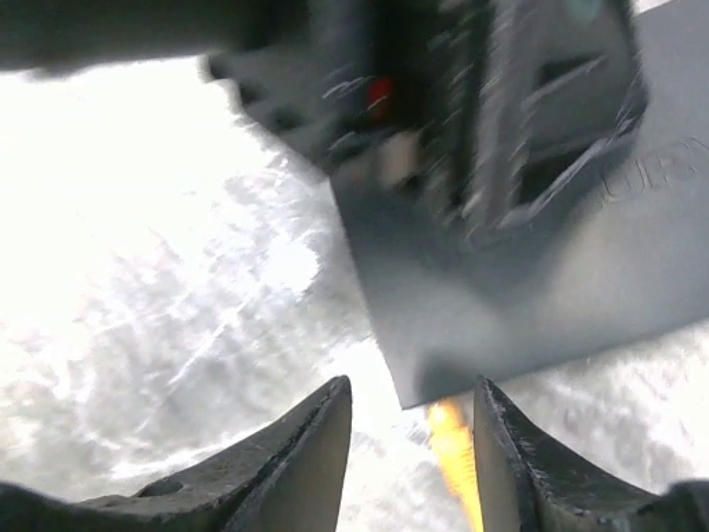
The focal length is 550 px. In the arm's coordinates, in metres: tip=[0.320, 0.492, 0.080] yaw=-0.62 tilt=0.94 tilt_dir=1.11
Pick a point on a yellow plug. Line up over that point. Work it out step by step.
Yellow plug: pixel (450, 434)
Where the gripper would land: (438, 382)
Gap right in the image: about 0.002 m
Gap up in the image: about -0.018 m
Image right, in the arm's axes = (cos(yaw), sin(yaw)) = (cos(-0.62), sin(-0.62)) = (0.814, -0.581)
Image up, in the arm's axes = (-sin(yaw), cos(yaw)) = (0.581, 0.814)
Move = gap right * image right + gap up * image up = 0.002 * (0.814, -0.581) + (-0.018) * (0.581, 0.814) = (-0.009, -0.016) m
New position = tip + move = (0.320, 0.492) + (-0.009, -0.016) = (0.311, 0.476) m
Length of the move = sqrt((-0.009)^2 + (-0.016)^2) = 0.018 m
Lined up before the move (within 0.02 m)? 0.018 < 0.02, so yes
